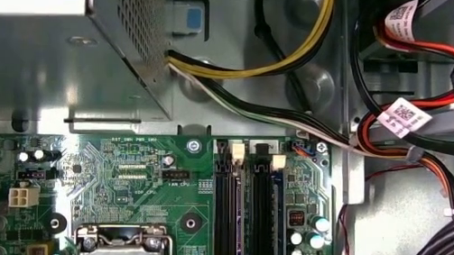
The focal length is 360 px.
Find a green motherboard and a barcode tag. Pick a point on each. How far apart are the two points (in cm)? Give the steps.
Green motherboard: at (50, 223), depth ~ 19.8 cm
Barcode tag: at (399, 20), depth ~ 15.0 cm
Offset in the image plane ~ 19.5 cm
Depth offset = 19.8 - 15.0 = 4.8 cm
Total distance = sqrt(offset in the image plane**2 + depth offset**2) = sqrt(19.5**2 + 4.8**2) = 20.1 cm
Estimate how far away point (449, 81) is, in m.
0.22
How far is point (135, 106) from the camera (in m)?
0.16
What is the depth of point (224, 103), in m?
0.20
